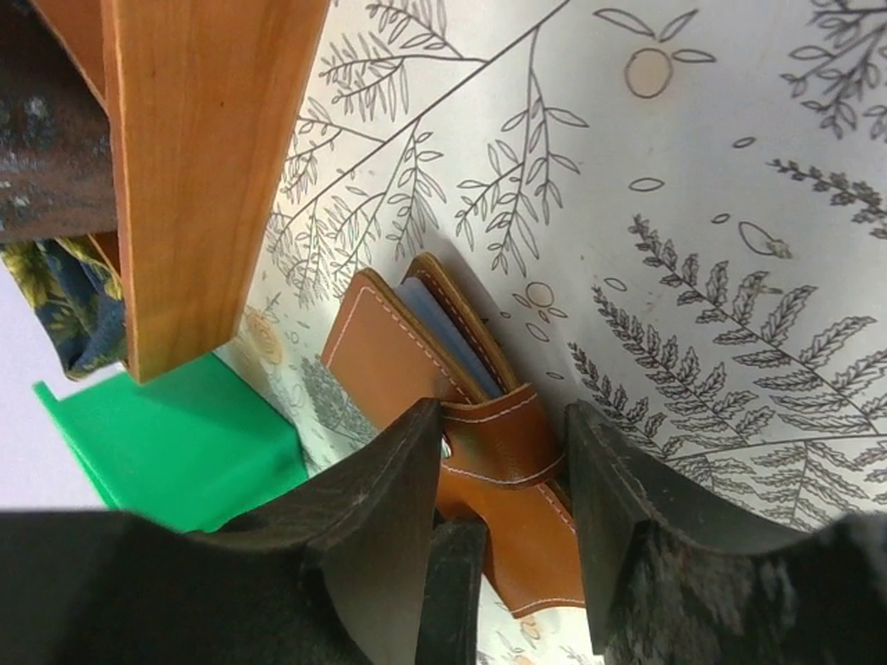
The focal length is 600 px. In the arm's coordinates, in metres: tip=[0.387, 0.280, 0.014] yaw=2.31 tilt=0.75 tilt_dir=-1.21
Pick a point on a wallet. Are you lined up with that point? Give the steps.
Wallet: pixel (409, 349)
Where the gripper would land if lowered straight down: (503, 413)
Error right in the image: about -0.026 m
Error up in the image: about 0.012 m
Image right, in the arm's axes = (cos(yaw), sin(yaw)) = (cos(2.31), sin(2.31)) = (-0.674, 0.739)
Image up, in the arm's axes = (-sin(yaw), cos(yaw)) = (-0.739, -0.674)
Move = error right * image right + error up * image up = -0.026 * (-0.674, 0.739) + 0.012 * (-0.739, -0.674) = (0.009, -0.027) m
New position = tip + move = (0.387, 0.280) + (0.009, -0.027) = (0.396, 0.253) m
Length of the move = sqrt(0.009^2 + (-0.027)^2) = 0.028 m
Lined up (within 0.02 m)? 0.028 >= 0.02, so no
